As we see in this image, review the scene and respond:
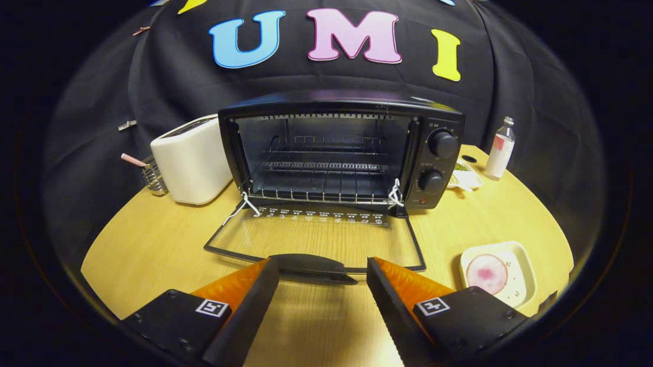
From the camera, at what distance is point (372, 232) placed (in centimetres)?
27.1

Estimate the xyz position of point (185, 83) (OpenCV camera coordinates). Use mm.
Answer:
(-587, -485, 538)

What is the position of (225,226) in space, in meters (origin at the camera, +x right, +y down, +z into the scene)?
(-0.168, 0.083, 0.286)

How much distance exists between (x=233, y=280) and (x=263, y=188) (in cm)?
23.5

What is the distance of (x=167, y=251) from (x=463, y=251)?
1.576 feet

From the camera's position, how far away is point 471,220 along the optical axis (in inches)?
10.41

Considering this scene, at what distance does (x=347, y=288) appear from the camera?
19.8cm

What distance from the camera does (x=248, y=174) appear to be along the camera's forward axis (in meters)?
0.29

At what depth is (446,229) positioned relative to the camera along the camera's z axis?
10.23 inches

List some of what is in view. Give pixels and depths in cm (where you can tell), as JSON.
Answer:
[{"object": "small bottle", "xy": [499, 150]}, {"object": "black toaster oven", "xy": [340, 152]}, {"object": "small cream plate", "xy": [520, 271]}, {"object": "small wire holder", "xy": [154, 177]}, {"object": "wire rack", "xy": [322, 167]}, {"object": "round wooden table", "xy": [163, 241], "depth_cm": 24.8}]

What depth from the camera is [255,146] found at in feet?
0.99

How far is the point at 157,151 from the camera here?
247 millimetres

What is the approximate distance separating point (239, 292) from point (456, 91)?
1.01m

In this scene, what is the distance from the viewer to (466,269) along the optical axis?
18.5 centimetres

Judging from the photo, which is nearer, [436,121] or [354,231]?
[436,121]

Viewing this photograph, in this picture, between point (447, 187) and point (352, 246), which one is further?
point (447, 187)

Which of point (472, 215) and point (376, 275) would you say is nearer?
point (376, 275)

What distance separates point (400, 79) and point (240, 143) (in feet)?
2.24
